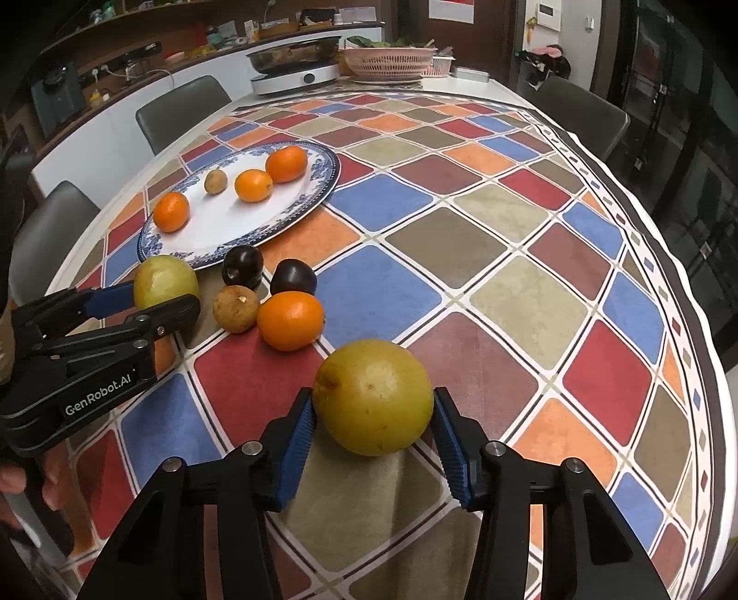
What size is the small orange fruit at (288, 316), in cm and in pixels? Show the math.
Physical span ≈ 2.9 cm
Edge pixels: (279, 293), (302, 347)
Span in the image = sqrt((302 - 279)^2 + (347 - 293)^2) = 59 px
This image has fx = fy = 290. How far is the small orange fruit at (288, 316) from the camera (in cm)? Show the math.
Depth = focal length * physical span / span in the image = 290 * 2.9 / 59 = 14.3 cm
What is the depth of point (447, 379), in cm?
13.9
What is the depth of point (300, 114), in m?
0.399
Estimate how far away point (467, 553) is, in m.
0.090
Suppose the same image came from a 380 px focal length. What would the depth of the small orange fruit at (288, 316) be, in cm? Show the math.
Depth = focal length * physical span / span in the image = 380 * 2.9 / 59 = 18.7 cm
